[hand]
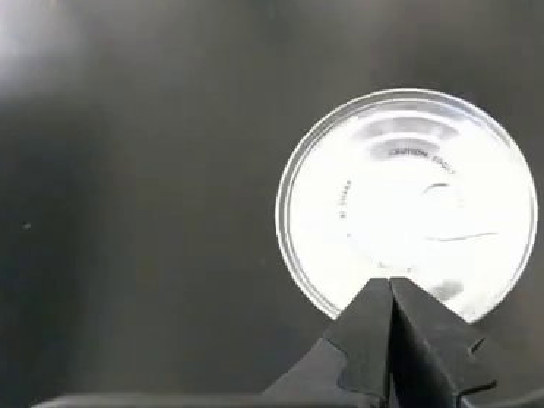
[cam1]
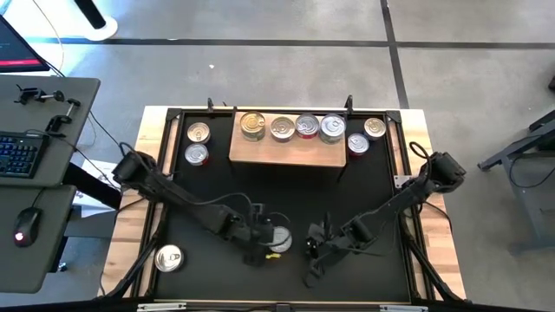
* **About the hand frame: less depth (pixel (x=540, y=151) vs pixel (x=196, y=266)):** Pixel (x=540, y=151)
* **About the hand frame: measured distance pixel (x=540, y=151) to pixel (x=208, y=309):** 0.150 m
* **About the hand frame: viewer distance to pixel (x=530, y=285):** 0.165 m
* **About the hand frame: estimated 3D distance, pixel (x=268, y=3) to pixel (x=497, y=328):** 0.179 m
